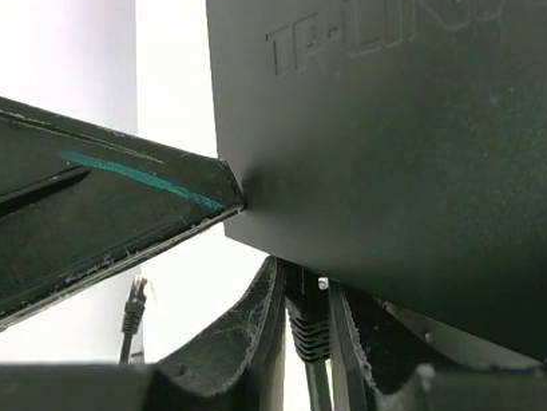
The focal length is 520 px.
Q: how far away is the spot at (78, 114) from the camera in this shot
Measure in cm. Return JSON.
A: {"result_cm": 42.2}
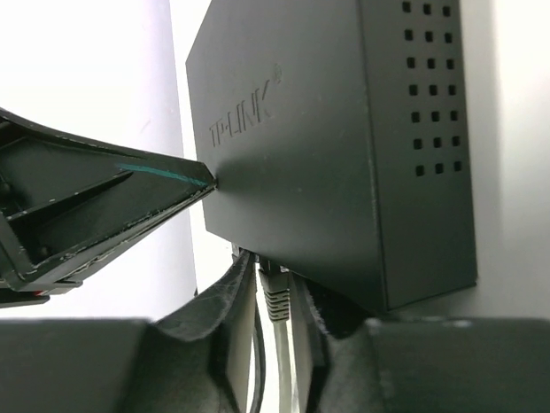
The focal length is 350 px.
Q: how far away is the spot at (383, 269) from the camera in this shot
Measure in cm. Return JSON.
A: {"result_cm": 6.4}
